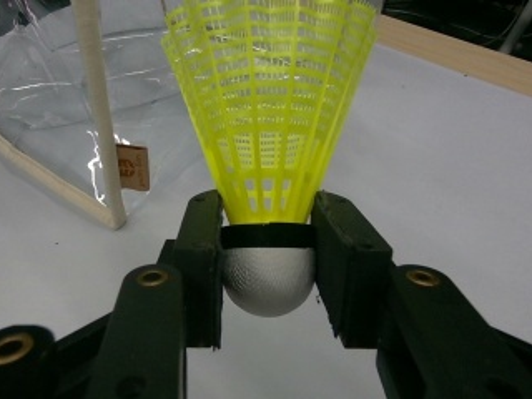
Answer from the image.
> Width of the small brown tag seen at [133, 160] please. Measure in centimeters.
1.8 cm
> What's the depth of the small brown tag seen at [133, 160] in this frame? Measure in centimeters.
20.2 cm
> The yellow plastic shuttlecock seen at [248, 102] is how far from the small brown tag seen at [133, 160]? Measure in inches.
5.5 in
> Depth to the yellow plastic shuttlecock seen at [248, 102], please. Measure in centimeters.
7.5 cm
